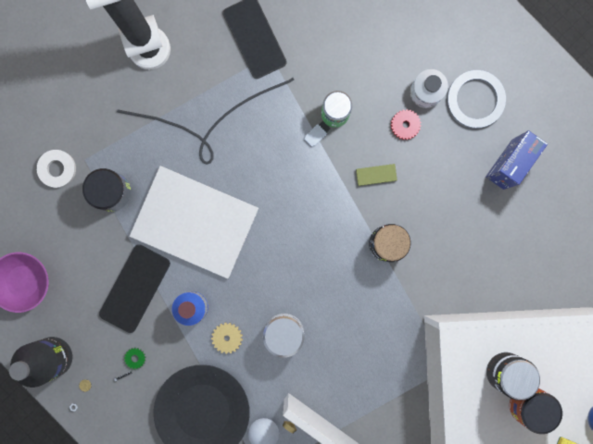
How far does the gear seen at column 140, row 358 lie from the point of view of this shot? 8.0 feet
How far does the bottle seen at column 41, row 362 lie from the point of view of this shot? 7.3 feet
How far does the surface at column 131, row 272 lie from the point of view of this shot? 8.0 feet
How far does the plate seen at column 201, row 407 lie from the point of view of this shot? 8.0 feet
